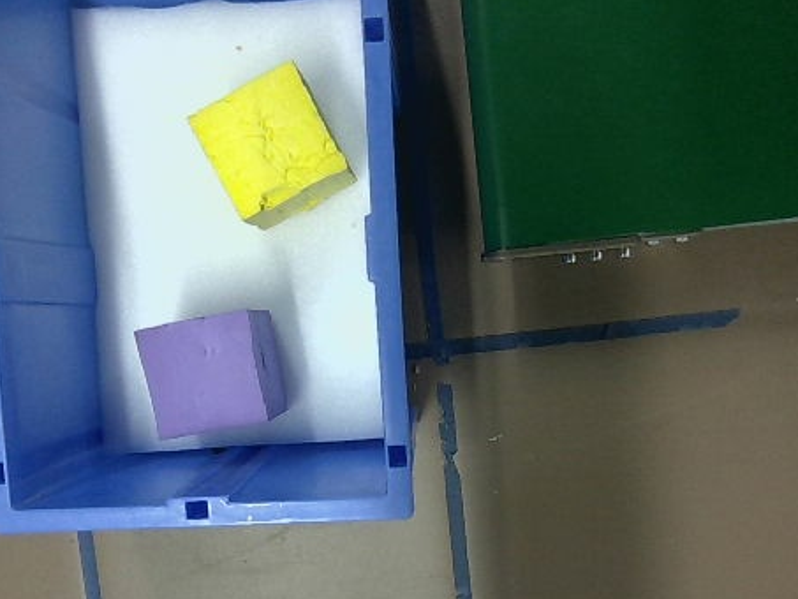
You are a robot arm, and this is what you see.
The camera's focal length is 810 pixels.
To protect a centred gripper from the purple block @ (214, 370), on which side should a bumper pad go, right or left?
Left.
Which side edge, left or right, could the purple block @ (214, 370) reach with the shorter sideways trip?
Left.
